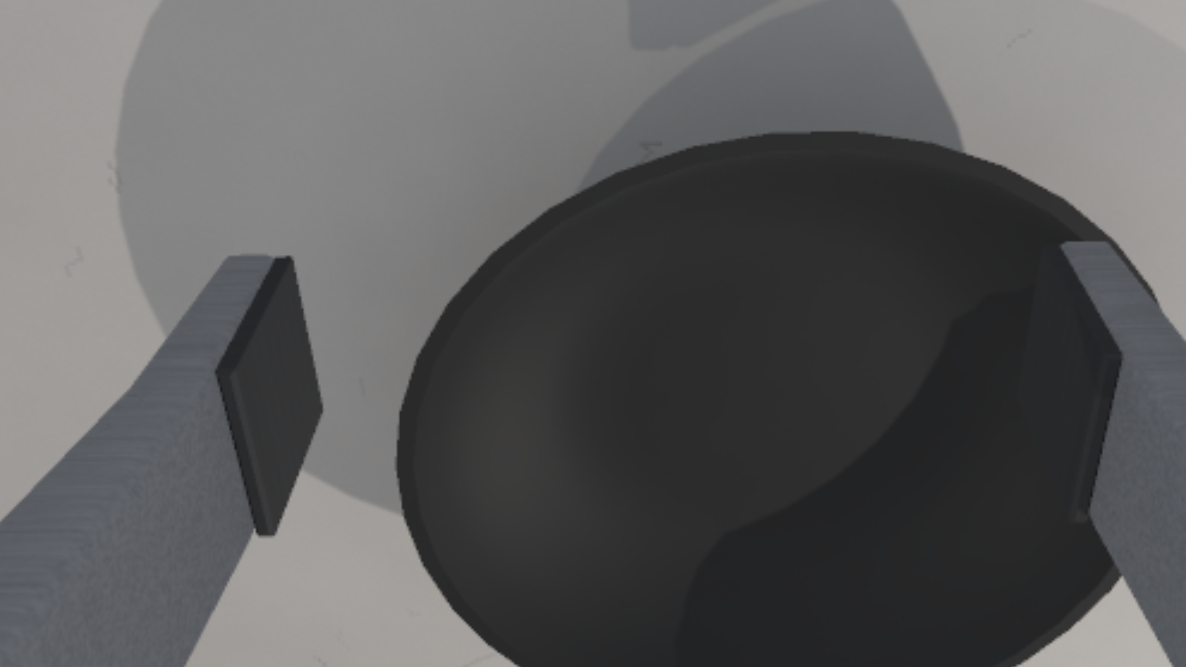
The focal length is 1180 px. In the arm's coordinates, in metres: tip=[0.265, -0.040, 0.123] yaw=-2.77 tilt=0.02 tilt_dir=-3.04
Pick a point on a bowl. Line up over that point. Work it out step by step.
Bowl: pixel (754, 438)
Spot straight below the gripper: (662, 182)
Gap right in the image ~ 0.017 m
Gap up in the image ~ -0.066 m
Image right, in the arm's axes = (cos(yaw), sin(yaw)) = (cos(-2.77), sin(-2.77)) = (-0.932, -0.363)
Image up, in the arm's axes = (-sin(yaw), cos(yaw)) = (0.363, -0.932)
Move = gap right * image right + gap up * image up = 0.017 * (-0.932, -0.363) + (-0.066) * (0.363, -0.932) = (-0.040, 0.055) m
Target = tip + move = (0.265, -0.040) + (-0.040, 0.055) = (0.225, 0.015) m
Distance to move = sqrt((-0.040)**2 + 0.055**2) = 0.068 m
Lined up before moving (within 0.02 m)? 0.068 >= 0.02, so no
